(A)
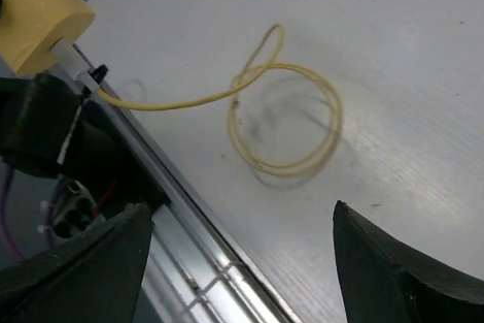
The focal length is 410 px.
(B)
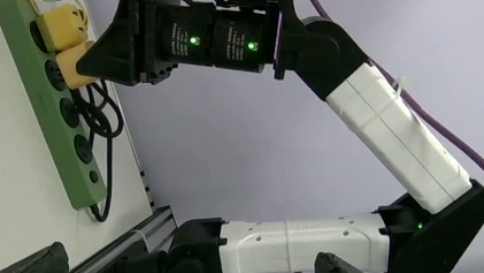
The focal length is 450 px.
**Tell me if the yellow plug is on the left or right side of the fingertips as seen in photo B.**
left

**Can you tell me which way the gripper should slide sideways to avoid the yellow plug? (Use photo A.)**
right

